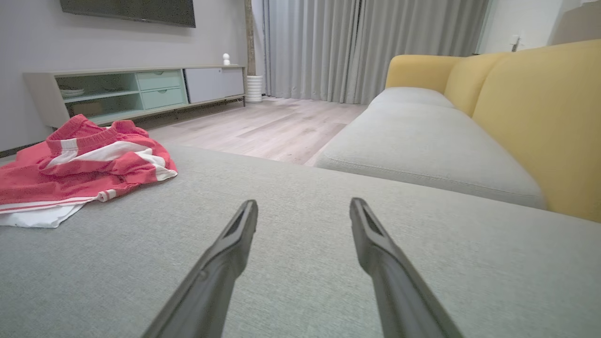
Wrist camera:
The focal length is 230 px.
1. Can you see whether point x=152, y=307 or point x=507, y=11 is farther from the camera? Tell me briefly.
point x=507, y=11
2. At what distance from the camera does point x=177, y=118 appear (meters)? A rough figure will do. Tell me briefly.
Roughly 2.4 m from the viewpoint.
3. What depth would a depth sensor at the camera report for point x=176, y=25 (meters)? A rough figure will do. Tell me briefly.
Looks like 2.2 m.
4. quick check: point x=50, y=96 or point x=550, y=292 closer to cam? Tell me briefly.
Closer: point x=550, y=292
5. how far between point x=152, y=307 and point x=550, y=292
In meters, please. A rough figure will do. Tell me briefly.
0.4 m or so.
